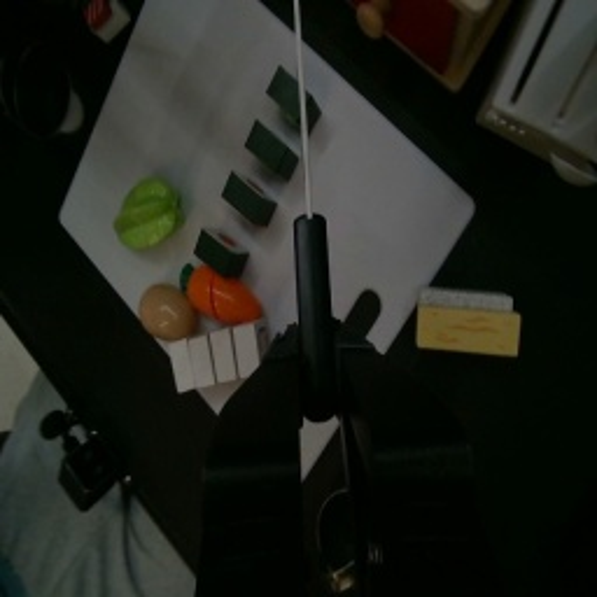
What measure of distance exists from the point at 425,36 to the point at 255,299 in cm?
21.6

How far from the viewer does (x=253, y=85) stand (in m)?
0.349

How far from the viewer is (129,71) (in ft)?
1.263

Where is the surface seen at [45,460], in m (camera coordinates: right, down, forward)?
(-0.418, 0.199, 0.599)

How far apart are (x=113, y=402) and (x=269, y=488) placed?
16.42 inches

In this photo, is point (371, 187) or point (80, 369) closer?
point (371, 187)

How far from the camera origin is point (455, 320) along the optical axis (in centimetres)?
28.6

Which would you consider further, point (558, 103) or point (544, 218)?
point (544, 218)

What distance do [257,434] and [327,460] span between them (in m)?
0.298

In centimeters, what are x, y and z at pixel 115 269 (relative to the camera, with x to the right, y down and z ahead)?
(-20.3, -2.6, 40.5)

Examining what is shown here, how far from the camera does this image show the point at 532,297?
0.299 metres

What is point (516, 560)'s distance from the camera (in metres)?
0.314

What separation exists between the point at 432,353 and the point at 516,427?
3.25 inches

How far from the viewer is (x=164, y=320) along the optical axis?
13.65 inches

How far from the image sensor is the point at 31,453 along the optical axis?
0.610 meters

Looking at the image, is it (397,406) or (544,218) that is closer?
(397,406)

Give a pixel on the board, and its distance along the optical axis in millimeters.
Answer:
[166,129], 377 millimeters

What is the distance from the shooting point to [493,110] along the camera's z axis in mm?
227
